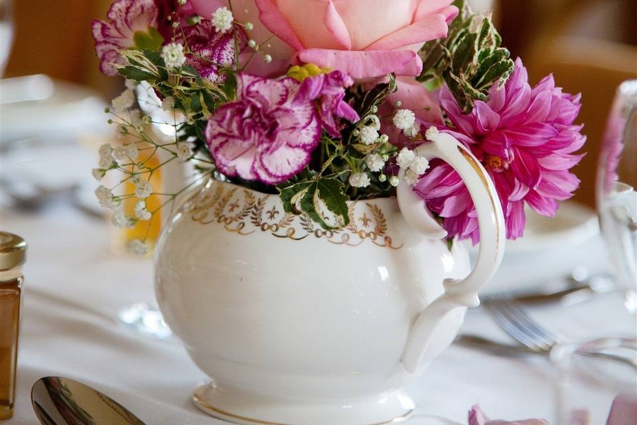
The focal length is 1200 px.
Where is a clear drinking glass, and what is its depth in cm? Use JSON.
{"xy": [170, 184], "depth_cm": 65.8}
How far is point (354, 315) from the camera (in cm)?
52.9
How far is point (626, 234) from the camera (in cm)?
67.2
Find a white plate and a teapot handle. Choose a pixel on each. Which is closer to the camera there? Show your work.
White plate: pixel (551, 249), depth ~ 81.7 cm
Teapot handle: pixel (434, 231), depth ~ 54.1 cm
Compare the depths: 54.1 < 81.7
Answer: teapot handle
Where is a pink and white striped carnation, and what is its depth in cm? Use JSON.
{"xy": [264, 130], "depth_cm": 47.4}
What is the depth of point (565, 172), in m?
0.535
